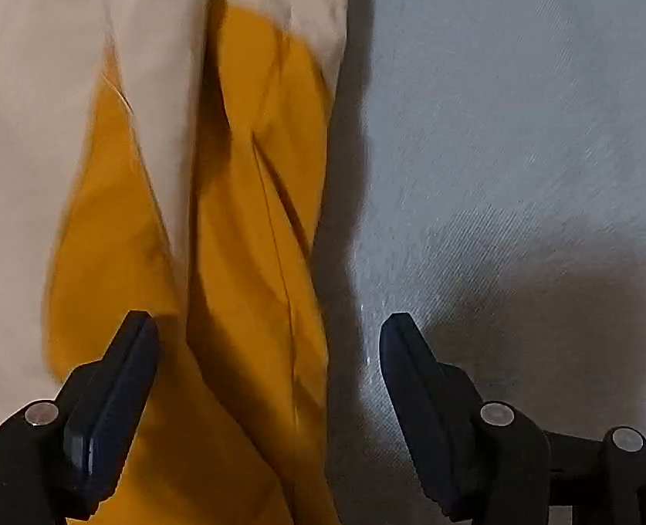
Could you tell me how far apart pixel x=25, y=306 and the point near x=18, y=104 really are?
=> Roughly 2.7 in in a straight line.
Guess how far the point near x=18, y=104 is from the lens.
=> 5.2 in or so.
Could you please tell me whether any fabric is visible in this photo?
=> Yes, there is.
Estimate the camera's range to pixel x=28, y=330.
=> About 5.3 in.
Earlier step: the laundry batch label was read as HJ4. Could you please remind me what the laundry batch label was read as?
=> The laundry batch label was read as HJ4.
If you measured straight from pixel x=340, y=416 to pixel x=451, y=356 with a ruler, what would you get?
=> They're about 1.9 in apart.
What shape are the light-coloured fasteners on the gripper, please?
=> Round
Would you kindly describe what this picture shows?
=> Two black gripper fingers are positioned over folded mustard-yellow and beige fabric lying beside a smooth grey surface.
